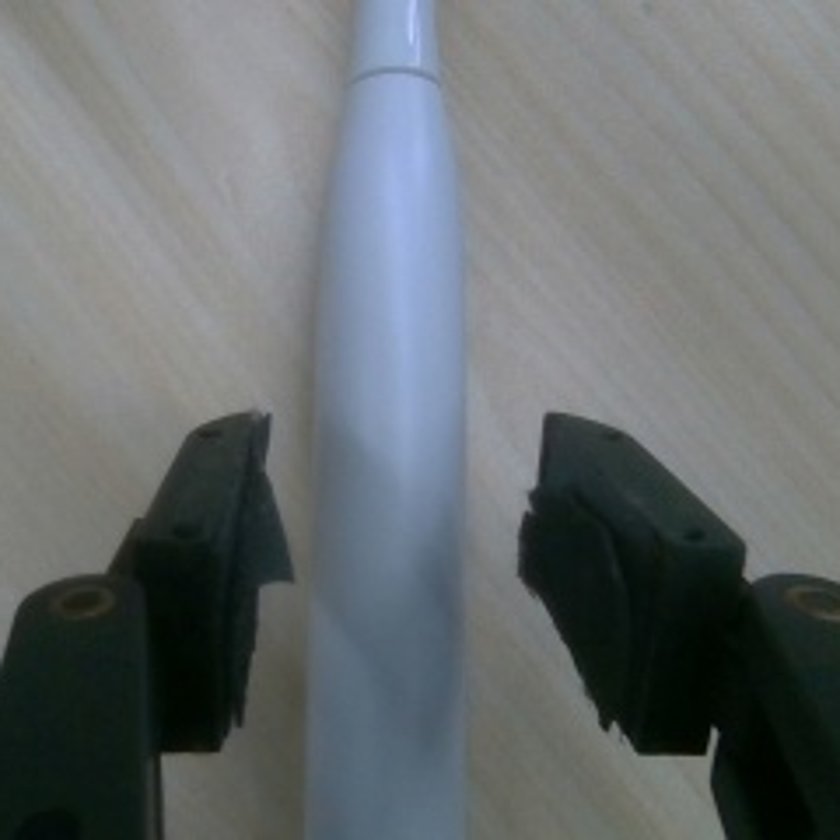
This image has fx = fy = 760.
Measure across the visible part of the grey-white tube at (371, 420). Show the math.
True span: about 2.5 cm
Opposite edges: (316, 420), (463, 420)
Span in pixels = 463 - 316 = 147 px
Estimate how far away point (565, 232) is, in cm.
14.4
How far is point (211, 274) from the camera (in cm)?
14.0
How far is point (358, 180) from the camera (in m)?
0.13
